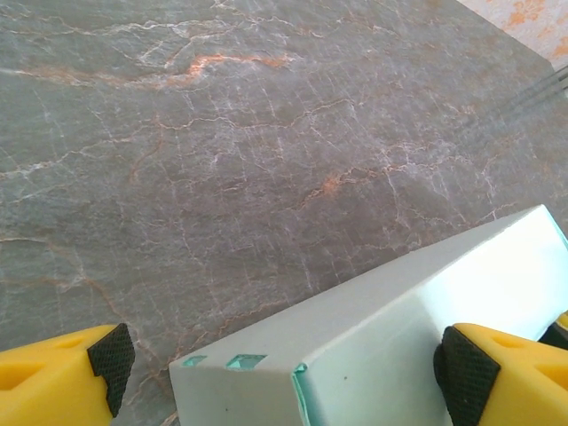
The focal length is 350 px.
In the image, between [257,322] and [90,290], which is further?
[257,322]

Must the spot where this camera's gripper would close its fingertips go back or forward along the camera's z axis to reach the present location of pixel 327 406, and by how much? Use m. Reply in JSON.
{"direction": "back", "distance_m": 0.020}

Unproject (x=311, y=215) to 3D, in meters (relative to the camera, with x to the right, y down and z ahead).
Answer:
(0.020, 0.001, 0.219)

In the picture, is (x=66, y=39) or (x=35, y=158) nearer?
(x=35, y=158)

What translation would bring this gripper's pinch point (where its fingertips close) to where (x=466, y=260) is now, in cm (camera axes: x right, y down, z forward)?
(6.2, -1.9, 2.3)

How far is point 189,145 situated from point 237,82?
0.210 ft

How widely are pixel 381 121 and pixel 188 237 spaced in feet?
0.651

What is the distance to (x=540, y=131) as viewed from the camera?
0.477 meters

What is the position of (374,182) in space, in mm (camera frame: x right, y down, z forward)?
(70, -23, 260)

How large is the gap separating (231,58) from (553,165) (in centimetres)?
45.5

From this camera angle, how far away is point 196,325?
0.529 ft

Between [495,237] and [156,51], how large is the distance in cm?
20.0

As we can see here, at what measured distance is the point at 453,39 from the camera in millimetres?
438

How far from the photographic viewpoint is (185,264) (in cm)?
16.9

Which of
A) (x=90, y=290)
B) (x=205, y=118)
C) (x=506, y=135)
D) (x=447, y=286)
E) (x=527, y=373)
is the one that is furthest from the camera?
(x=506, y=135)

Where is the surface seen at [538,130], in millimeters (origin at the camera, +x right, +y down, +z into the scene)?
(356, -115, 475)

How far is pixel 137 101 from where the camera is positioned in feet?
0.611

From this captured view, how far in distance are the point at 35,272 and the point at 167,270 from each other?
0.170ft

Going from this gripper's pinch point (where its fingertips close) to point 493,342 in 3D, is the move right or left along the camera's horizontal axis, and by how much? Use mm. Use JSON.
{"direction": "right", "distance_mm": 47}

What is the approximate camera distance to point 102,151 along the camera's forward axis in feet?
0.551

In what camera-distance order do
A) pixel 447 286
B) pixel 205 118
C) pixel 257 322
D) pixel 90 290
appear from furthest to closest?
pixel 205 118, pixel 257 322, pixel 90 290, pixel 447 286

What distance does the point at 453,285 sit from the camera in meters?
0.110

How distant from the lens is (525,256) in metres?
0.136

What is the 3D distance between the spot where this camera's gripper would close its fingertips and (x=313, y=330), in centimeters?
1.2

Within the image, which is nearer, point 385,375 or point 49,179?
point 385,375

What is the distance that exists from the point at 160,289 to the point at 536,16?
2.241 feet

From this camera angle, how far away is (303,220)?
0.704 feet
